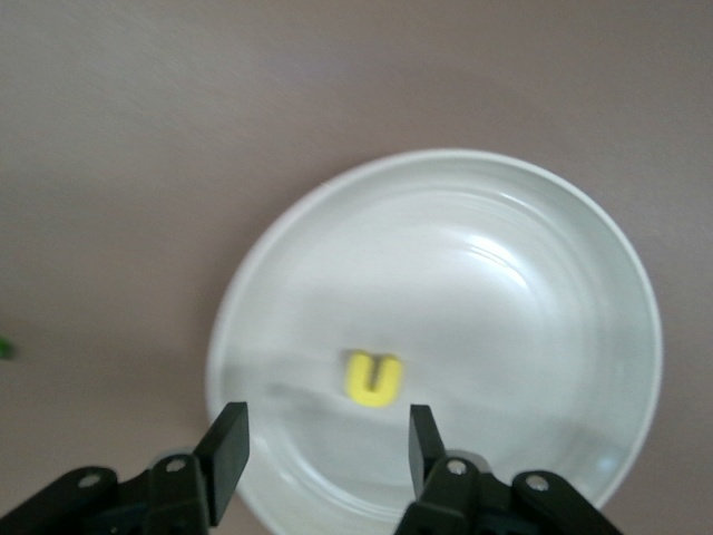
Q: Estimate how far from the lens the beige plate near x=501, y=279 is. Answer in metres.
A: In camera coordinates, the beige plate near x=501, y=279 has a depth of 0.204 meters.
